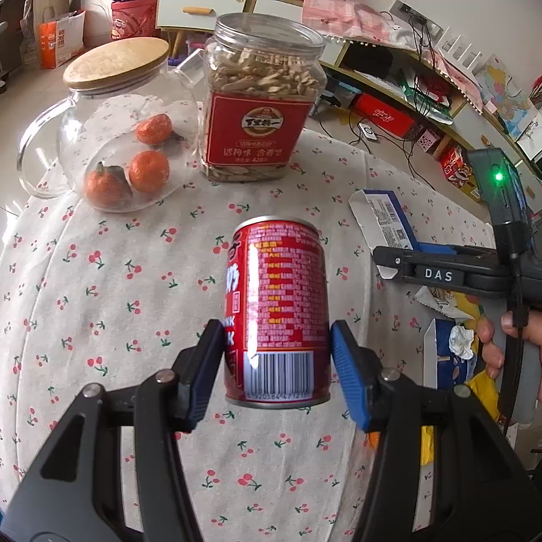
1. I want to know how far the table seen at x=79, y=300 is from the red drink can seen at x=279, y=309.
16.7 cm.
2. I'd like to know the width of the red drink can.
4.6 cm.
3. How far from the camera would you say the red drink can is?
10.2 cm.
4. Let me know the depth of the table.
15.7 cm.
